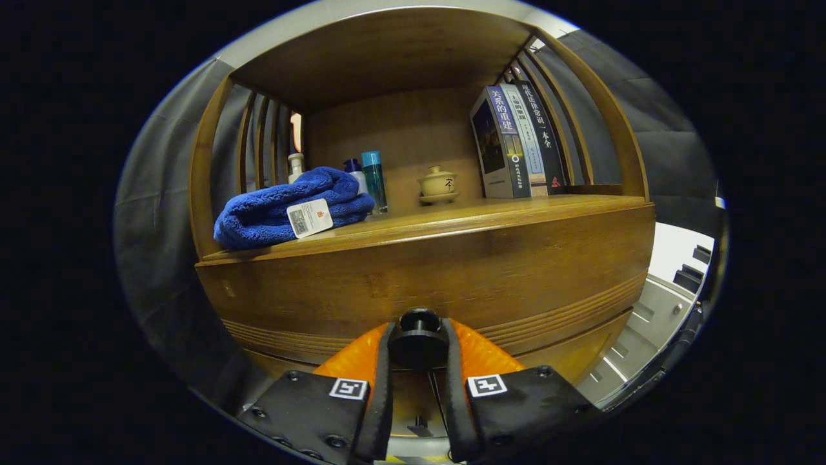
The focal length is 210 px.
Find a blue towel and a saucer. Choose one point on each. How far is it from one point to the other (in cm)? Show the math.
Blue towel: pixel (253, 227), depth ≈ 14.6 cm
Saucer: pixel (443, 197), depth ≈ 42.3 cm
Offset across the image ≈ 21.5 cm
Depth offset = 42.3 − 14.6 = 27.7 cm
Total distance = √(offset across the image² + depth offset²) = √(21.5² + 27.7²) = 35.1 cm
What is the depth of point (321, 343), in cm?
15.3
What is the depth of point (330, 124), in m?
0.467
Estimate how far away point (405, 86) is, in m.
0.414
